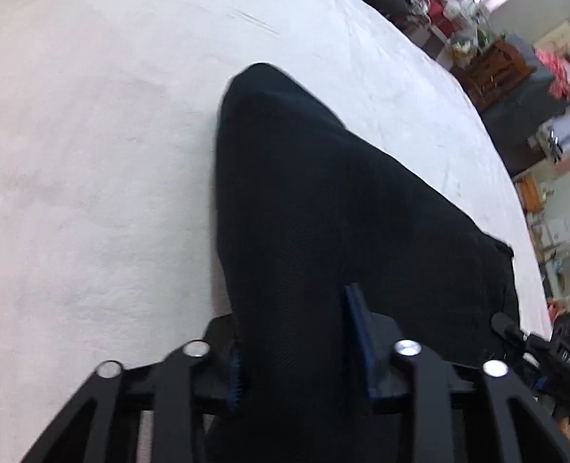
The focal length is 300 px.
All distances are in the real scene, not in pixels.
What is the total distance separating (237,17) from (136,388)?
1.093ft

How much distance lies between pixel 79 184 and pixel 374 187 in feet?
0.460

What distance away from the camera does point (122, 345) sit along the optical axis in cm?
10.0

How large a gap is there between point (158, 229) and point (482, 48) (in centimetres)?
223.9

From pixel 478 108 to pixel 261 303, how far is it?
195.0 cm

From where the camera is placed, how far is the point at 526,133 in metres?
1.387

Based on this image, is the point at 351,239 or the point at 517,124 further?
the point at 517,124

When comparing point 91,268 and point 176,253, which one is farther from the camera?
point 176,253

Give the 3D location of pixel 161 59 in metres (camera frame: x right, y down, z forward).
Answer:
(-0.092, -0.123, 0.176)

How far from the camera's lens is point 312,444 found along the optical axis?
83 millimetres

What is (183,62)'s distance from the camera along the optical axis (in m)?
0.188

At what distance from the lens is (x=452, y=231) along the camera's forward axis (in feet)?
0.582

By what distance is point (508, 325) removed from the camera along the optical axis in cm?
21.1

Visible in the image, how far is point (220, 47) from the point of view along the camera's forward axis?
221mm

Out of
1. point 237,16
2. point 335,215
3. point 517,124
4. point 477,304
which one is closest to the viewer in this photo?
point 335,215

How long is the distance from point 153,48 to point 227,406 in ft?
0.740

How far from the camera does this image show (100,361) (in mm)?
91

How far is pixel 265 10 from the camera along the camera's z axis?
11.88 inches

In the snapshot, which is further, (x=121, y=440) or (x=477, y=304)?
(x=477, y=304)

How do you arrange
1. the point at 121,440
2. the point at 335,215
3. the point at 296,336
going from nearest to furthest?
the point at 121,440 < the point at 296,336 < the point at 335,215

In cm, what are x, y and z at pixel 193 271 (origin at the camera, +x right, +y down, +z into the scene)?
(-4.3, 1.9, 13.4)

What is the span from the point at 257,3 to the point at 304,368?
399mm

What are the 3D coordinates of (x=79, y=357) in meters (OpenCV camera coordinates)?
(-0.080, 0.049, 0.087)
